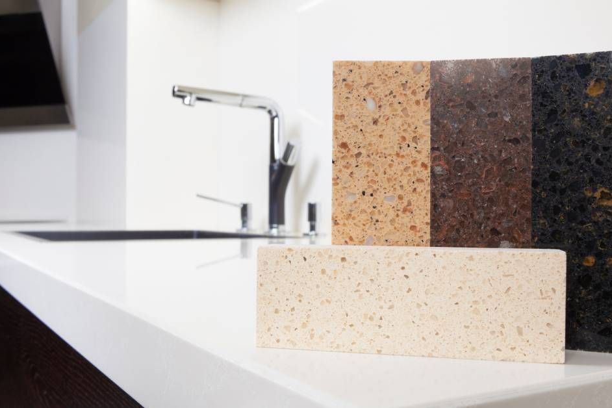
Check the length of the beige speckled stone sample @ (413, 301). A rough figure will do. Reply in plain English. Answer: 10 in or so.
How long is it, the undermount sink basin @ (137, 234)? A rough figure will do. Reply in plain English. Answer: Roughly 22 in at its longest.
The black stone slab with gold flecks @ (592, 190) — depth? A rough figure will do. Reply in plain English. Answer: The depth is 31 in.
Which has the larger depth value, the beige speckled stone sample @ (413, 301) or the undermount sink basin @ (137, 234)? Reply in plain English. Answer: The undermount sink basin lies farther out.
